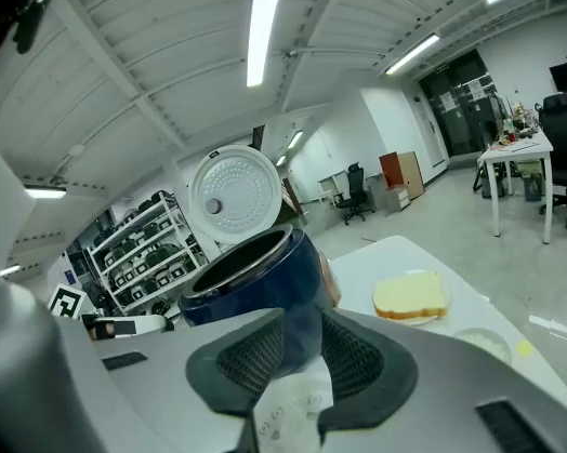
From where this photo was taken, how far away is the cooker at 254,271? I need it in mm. 203
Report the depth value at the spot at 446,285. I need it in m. 0.213
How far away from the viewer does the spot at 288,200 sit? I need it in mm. 5201
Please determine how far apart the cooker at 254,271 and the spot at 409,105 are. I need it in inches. 179.2
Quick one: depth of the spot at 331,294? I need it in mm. 252
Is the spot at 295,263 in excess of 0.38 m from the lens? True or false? false
